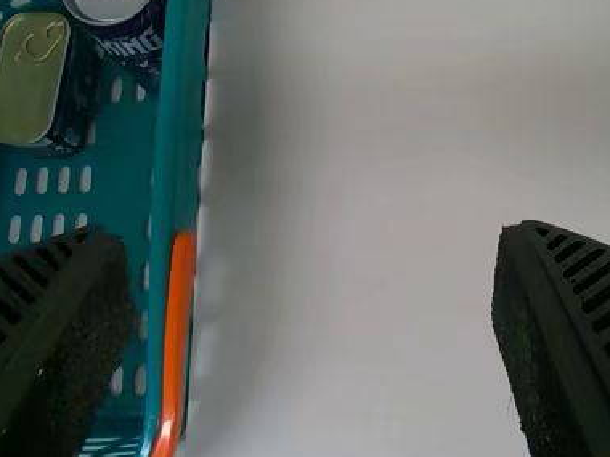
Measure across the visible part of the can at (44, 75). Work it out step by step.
Real span ≈ 10.0 cm
Endpoints: (31, 146), (57, 15)
Apparent span = √((57 - 31)² + (146 - 15)²) = 134 px
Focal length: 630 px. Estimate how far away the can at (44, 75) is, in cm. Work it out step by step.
Distance = focal length × real span / apparent span = 630 × 10.0 / 134 = 47.0 cm
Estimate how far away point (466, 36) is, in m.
0.323
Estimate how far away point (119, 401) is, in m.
0.390
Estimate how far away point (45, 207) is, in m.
0.474
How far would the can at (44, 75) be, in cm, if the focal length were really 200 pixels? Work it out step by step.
Distance = focal length × real span / apparent span = 200 × 10.0 / 134 = 14.9 cm
